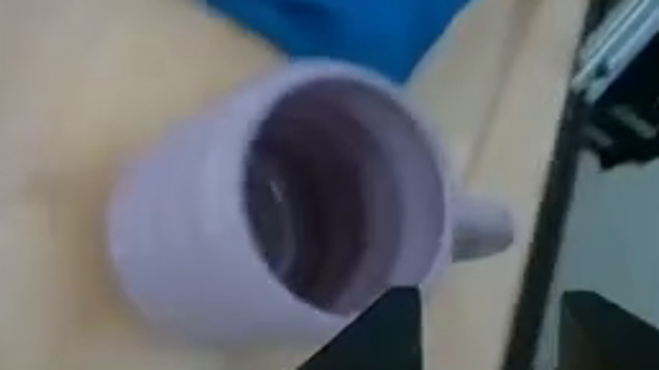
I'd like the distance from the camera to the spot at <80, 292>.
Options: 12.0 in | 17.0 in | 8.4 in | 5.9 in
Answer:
12.0 in
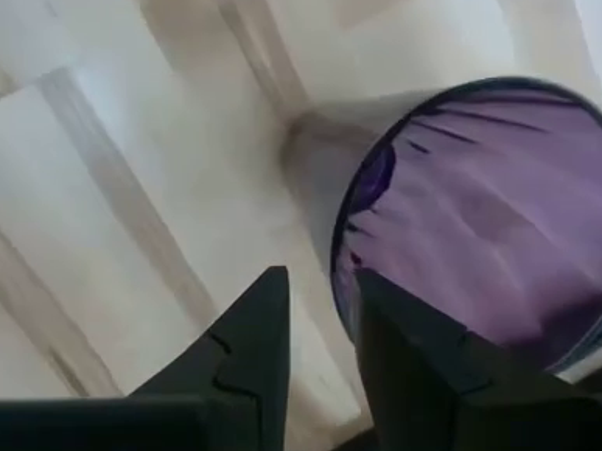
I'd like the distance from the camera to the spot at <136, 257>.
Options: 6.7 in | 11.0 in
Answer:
11.0 in
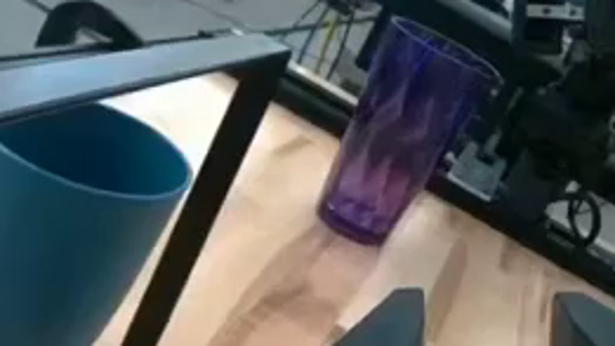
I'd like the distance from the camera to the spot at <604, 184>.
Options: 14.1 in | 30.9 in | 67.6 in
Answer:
30.9 in
